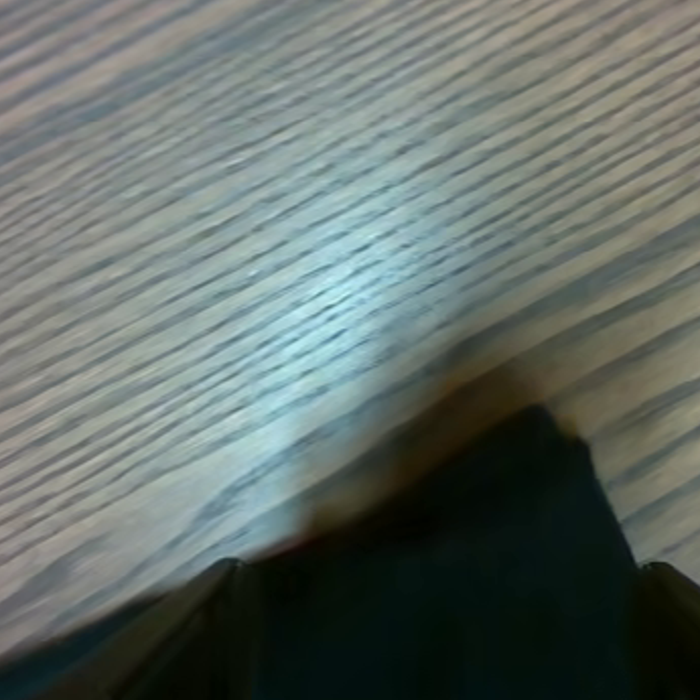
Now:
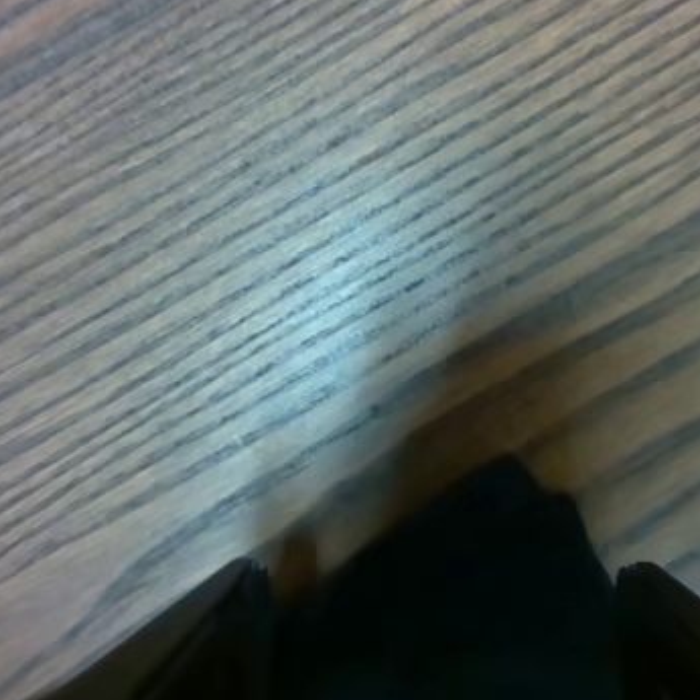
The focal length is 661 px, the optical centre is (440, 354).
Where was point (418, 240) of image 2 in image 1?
[468, 232]
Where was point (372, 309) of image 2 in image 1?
[426, 287]
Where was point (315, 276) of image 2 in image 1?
[382, 259]
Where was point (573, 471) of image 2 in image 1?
[585, 422]
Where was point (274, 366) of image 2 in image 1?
[346, 331]
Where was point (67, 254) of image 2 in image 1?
[179, 233]
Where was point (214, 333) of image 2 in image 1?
[297, 303]
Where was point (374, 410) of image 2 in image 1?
[430, 367]
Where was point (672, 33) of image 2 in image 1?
[677, 73]
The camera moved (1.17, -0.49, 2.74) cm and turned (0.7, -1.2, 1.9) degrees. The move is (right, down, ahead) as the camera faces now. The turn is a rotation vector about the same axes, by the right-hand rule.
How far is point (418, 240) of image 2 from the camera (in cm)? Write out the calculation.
In image 1: (468, 232)
Lens distortion: small
With the camera's turn undone = (468, 232) rotated by (-0.7, 1.2, -1.9) degrees = (478, 239)
Parallax in x = 478 - 418 = 60 px
Pixels from centre = 478 - 440 = 38 px
Depth = (focal length * move right - pixels from centre * move ahead) / parallax = (661 * 1.17 - 38 * 2.74) / 60 = (773.37 - 104.12) / 60 = 669.25 / 60 = 11.2 cm
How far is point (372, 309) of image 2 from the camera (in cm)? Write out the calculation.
In image 1: (426, 287)
Lens distortion: small
With the camera's turn undone = (426, 287) rotated by (-0.7, 1.2, -1.9) degrees = (438, 295)
Parallax in x = 438 - 372 = 66 px
Pixels from centre = 438 - 440 = -2 px
Depth = (focal length * move right - pixels from centre * move ahead) / parallax = (661 * 1.17 - (-2) * 2.74) / 66 = (773.37 - (-5.48)) / 66 = 778.85 / 66 = 11.8 cm
